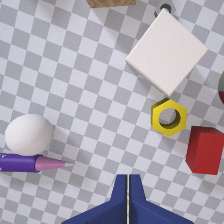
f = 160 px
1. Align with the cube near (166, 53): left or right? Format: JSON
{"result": "right"}
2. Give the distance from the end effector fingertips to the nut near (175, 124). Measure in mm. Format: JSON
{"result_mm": 78}
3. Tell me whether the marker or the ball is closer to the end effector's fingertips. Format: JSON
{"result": "ball"}
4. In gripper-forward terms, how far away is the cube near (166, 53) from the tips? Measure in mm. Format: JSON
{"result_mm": 25}
